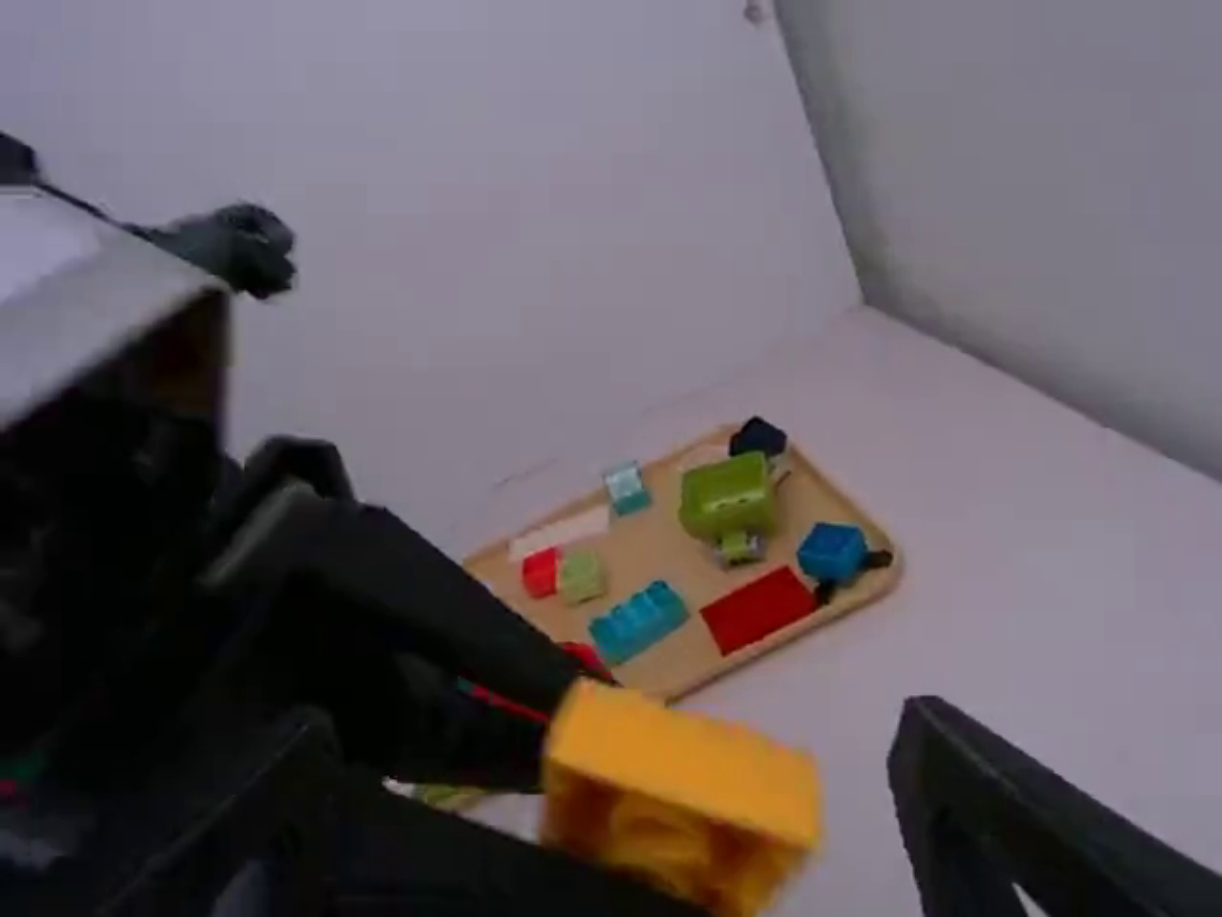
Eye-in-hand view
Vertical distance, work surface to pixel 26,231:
343mm
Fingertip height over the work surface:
264mm
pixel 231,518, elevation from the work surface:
295mm
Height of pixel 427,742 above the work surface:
239mm
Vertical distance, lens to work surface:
335mm
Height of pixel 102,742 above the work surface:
289mm
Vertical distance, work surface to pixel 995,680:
0mm
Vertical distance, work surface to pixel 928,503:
0mm
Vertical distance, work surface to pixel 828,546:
29mm
